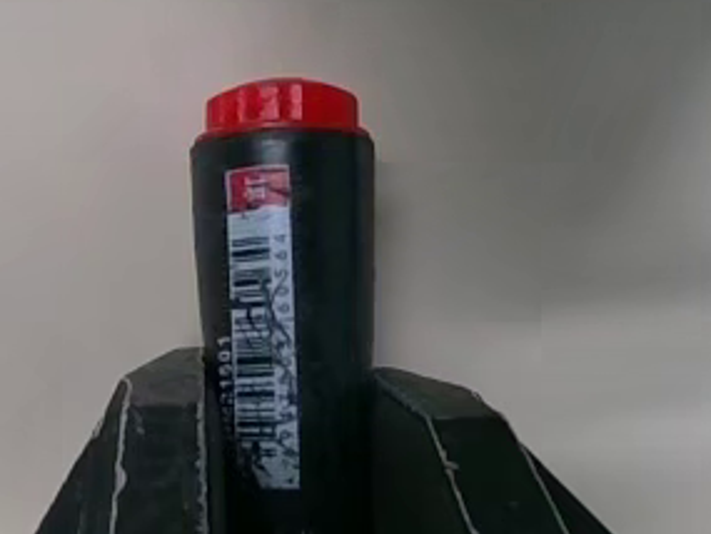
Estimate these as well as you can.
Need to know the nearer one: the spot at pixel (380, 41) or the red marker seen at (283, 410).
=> the red marker seen at (283, 410)
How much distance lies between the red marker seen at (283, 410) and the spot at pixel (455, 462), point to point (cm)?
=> 1.9 cm
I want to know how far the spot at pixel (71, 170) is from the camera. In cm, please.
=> 10.6 cm
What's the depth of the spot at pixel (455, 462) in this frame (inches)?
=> 3.1 in
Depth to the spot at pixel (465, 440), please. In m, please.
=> 0.081 m
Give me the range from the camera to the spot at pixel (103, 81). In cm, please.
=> 10.8 cm
